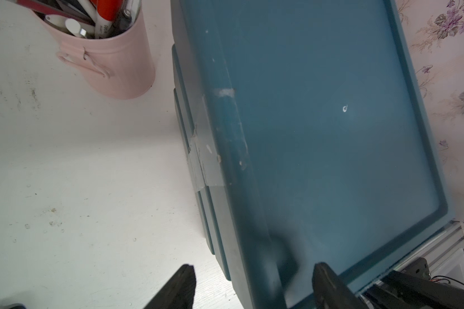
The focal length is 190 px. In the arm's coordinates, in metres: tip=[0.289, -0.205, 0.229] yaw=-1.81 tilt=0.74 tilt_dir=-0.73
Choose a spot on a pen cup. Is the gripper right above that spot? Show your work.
Pen cup: pixel (114, 64)
Spot straight below the gripper: (255, 271)
Offset right in the picture ≈ -0.110 m
Offset up in the picture ≈ 0.173 m
Picture right, in the arm's axes = (cos(yaw), sin(yaw)) = (cos(-1.81), sin(-1.81)) = (-0.237, -0.972)
Picture up, in the arm's axes = (-sin(yaw), cos(yaw)) = (0.972, -0.237)
Move = offset right × picture right + offset up × picture up = -0.110 × (-0.237, -0.972) + 0.173 × (0.972, -0.237) = (0.194, 0.066) m
Target = tip + move = (0.289, -0.205) + (0.194, 0.066) = (0.483, -0.139) m
Distance to move = √(0.194² + 0.066²) = 0.205 m
Lined up (within 0.02 m)? 0.205 ≥ 0.02, so no
